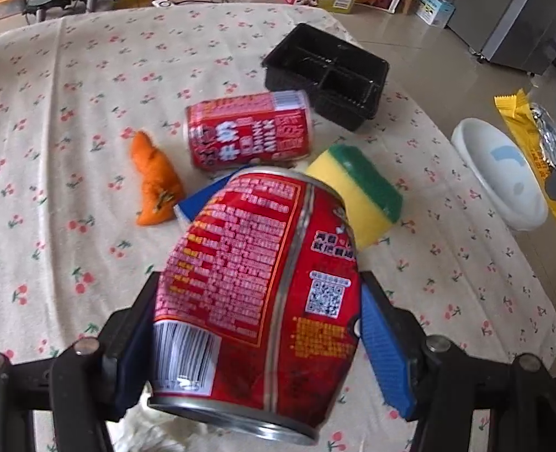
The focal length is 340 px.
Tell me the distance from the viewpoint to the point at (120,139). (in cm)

Its depth is about 24.7 centimetres.

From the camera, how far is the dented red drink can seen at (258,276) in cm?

I'd estimate 10.0 centimetres.

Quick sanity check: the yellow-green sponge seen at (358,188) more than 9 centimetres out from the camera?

yes

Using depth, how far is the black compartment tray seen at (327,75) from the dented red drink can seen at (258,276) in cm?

Somewhere around 27.3 centimetres.

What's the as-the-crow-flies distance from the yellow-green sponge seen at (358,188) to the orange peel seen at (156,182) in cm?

Best guess: 12.8 centimetres.

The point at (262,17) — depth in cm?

Roughly 38.3 centimetres from the viewpoint.

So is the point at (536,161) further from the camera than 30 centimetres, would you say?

no

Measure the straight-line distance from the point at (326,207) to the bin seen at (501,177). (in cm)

Estimated: 51.3 centimetres.

